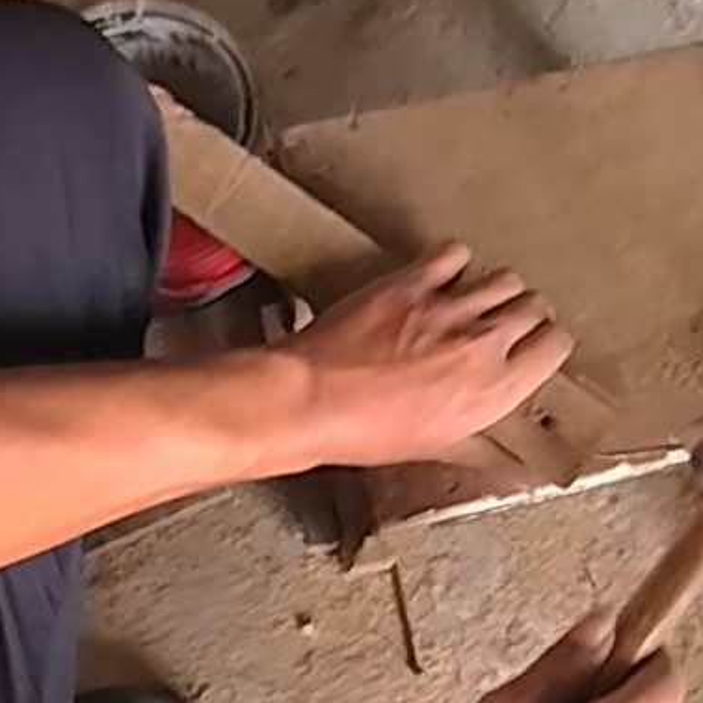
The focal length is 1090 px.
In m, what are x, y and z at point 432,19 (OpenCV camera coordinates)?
(0.062, -0.258, 0.878)

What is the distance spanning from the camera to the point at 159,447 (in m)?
0.404

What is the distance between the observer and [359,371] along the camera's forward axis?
0.467m

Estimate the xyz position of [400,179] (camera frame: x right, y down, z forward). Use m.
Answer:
(0.026, -0.091, 0.595)

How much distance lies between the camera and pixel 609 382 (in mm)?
564

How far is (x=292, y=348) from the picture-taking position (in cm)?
47.4

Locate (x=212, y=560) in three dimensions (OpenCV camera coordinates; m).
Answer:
(-0.095, 0.144, 0.737)

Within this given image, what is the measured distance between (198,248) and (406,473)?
0.238 meters

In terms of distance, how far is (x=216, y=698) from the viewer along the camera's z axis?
709 mm

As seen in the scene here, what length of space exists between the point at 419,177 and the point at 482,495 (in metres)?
0.175

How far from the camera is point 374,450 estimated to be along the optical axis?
47.4 cm

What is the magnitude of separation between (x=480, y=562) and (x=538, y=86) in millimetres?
321

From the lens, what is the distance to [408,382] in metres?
0.467

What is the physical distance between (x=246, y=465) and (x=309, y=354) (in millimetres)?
63

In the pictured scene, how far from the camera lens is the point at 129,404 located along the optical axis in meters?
0.399

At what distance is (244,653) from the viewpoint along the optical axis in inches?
28.37
